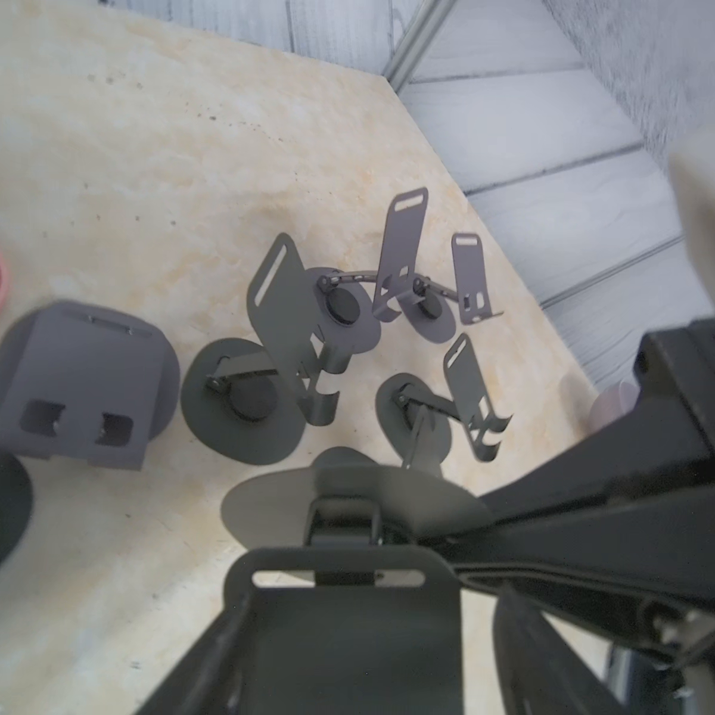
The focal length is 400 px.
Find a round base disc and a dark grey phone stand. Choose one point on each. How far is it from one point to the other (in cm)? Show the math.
Round base disc: pixel (255, 443), depth: about 25.3 cm
Dark grey phone stand: pixel (85, 366), depth: about 19.8 cm
Difference in the image plane: about 8.2 cm
Depth difference = 25.3 - 19.8 = 5.5 cm
Straight-line distance = sqrt(difference in the image plane^2 + depth difference^2) = sqrt(8.2^2 + 5.5^2) = 9.9 cm
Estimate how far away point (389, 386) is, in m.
0.350
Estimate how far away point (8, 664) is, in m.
0.155
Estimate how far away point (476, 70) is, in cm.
59.7
